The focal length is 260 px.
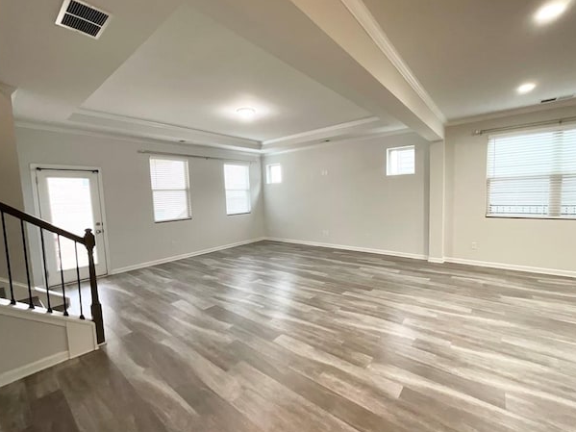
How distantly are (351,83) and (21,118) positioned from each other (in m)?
4.76

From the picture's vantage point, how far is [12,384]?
7.00 feet

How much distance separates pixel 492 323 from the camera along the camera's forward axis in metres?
2.73

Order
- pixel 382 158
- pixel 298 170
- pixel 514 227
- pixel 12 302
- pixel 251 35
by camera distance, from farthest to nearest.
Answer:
pixel 298 170 > pixel 382 158 > pixel 514 227 > pixel 12 302 > pixel 251 35

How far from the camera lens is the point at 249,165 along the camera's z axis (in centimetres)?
776

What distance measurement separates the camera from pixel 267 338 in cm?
266

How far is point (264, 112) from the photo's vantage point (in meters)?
4.34

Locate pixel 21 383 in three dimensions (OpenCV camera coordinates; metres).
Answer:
(-2.14, 1.35, 2.14)

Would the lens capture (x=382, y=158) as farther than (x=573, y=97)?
Yes

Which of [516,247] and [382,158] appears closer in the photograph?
[516,247]

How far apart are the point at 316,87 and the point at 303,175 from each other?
151 inches

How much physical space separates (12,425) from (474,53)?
466 cm

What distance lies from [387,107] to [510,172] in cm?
307

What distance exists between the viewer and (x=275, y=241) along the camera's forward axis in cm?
784

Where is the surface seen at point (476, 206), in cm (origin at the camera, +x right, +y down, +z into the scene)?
(353, -18, 468)

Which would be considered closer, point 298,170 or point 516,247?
point 516,247

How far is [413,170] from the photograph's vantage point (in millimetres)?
5378

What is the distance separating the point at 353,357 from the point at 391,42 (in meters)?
2.82

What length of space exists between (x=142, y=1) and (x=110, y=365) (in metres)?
2.81

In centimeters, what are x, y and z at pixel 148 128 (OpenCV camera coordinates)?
(-267, -168, 498)

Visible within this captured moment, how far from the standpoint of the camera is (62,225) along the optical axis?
451 cm

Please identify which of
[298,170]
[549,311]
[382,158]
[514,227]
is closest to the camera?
[549,311]

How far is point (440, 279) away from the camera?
4113 millimetres
